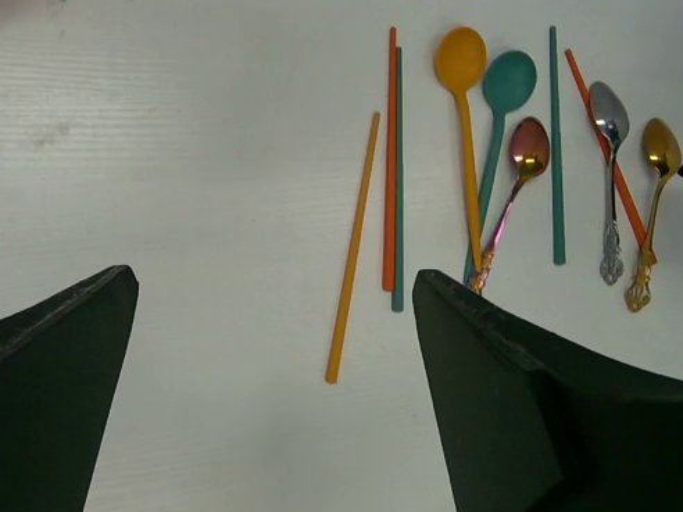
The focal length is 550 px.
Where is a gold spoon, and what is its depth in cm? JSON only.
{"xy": [662, 151], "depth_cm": 43.3}
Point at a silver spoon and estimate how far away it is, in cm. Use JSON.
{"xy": [610, 114], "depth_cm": 42.3}
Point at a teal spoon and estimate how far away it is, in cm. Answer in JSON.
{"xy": [511, 77], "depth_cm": 39.6}
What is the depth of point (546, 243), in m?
0.413
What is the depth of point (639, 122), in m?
0.445
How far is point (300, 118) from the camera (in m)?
0.367
